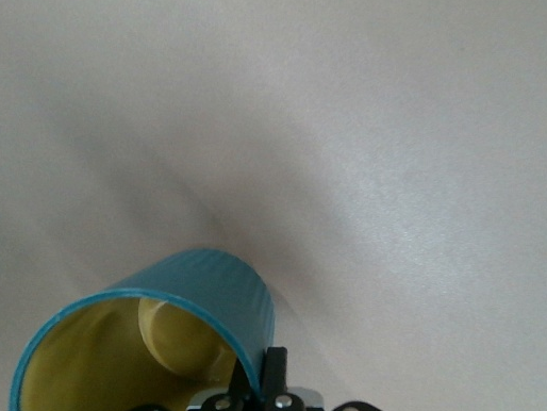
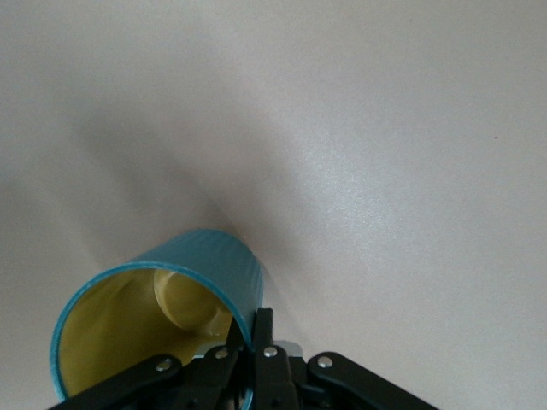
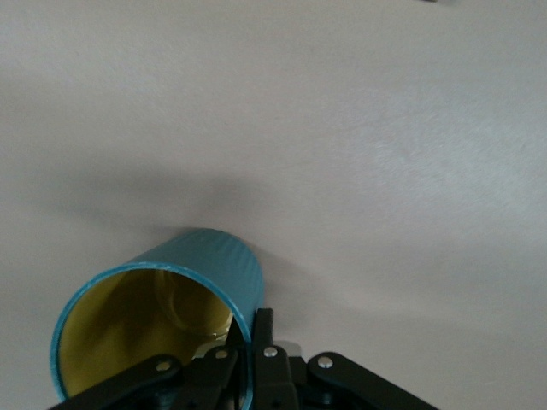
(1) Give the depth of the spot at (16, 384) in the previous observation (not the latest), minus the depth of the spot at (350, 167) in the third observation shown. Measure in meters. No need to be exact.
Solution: 0.03
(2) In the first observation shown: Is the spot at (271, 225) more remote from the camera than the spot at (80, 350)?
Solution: Yep.
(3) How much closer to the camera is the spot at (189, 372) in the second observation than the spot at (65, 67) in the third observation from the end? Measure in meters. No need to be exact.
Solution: 0.12
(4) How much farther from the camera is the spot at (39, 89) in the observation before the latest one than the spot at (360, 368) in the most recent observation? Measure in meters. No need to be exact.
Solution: 0.11
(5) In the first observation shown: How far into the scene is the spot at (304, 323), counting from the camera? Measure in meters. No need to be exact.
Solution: 0.24
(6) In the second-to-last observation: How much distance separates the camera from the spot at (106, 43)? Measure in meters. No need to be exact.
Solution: 0.21
